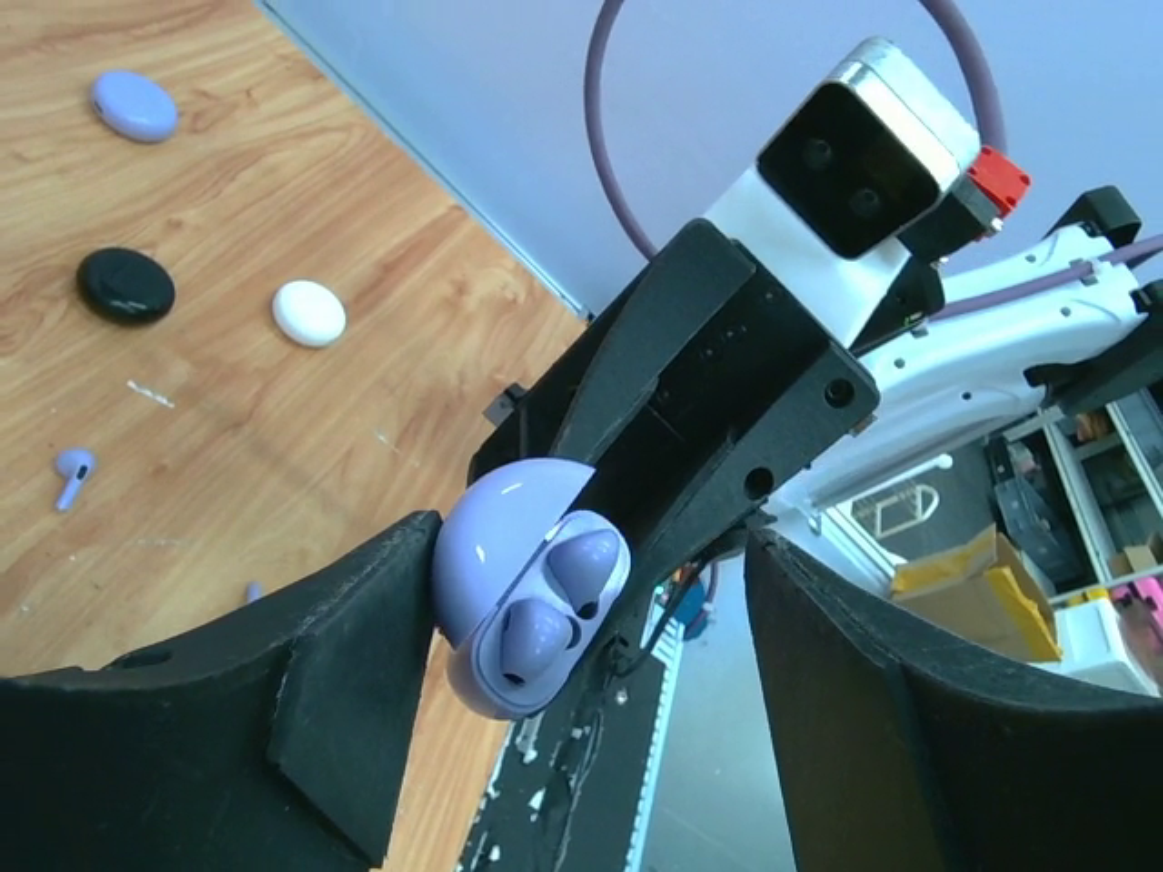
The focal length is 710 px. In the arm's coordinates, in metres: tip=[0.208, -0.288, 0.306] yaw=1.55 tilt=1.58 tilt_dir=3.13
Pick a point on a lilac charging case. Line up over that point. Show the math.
Lilac charging case: at (511, 545)
Where the gripper would land: (588, 531)
Gap right in the image ≈ -0.020 m
Gap up in the image ≈ -0.013 m
Image right, in the arm's axes = (cos(yaw), sin(yaw)) = (cos(1.55), sin(1.55)) = (0.021, 1.000)
Image up, in the arm's axes = (-sin(yaw), cos(yaw)) = (-1.000, 0.021)
Move = gap right * image right + gap up * image up = -0.020 * (0.021, 1.000) + (-0.013) * (-1.000, 0.021) = (0.013, -0.020) m
Target = tip + move = (0.208, -0.288) + (0.013, -0.020) = (0.221, -0.308) m
Length of the move = sqrt(0.013^2 + (-0.020)^2) = 0.024 m
Lined up before moving (within 0.02 m)? 0.024 >= 0.02, so no
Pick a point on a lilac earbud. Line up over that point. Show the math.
Lilac earbud: at (75, 462)
Where the gripper would land: (588, 531)
Gap right in the image ≈ -0.108 m
Gap up in the image ≈ 0.130 m
Image right, in the arm's axes = (cos(yaw), sin(yaw)) = (cos(1.55), sin(1.55)) = (0.021, 1.000)
Image up, in the arm's axes = (-sin(yaw), cos(yaw)) = (-1.000, 0.021)
Move = gap right * image right + gap up * image up = -0.108 * (0.021, 1.000) + 0.130 * (-1.000, 0.021) = (-0.132, -0.105) m
Target = tip + move = (0.208, -0.288) + (-0.132, -0.105) = (0.076, -0.393) m
Length of the move = sqrt((-0.132)^2 + (-0.105)^2) = 0.169 m
Lined up before moving (within 0.02 m)? 0.169 >= 0.02, so no
